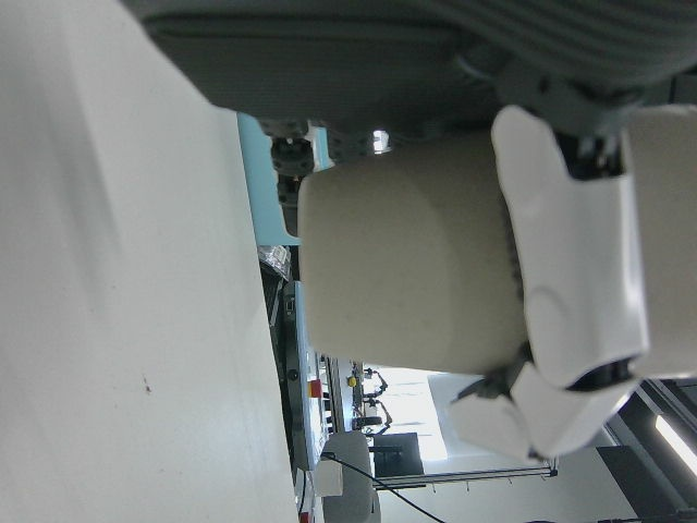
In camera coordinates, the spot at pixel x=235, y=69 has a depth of 8 cm.
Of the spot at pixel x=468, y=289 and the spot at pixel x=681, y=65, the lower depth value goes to the spot at pixel x=681, y=65.
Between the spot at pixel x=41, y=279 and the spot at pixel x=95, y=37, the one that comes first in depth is the spot at pixel x=41, y=279.
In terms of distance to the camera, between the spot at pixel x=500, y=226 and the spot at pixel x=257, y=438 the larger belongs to the spot at pixel x=257, y=438.
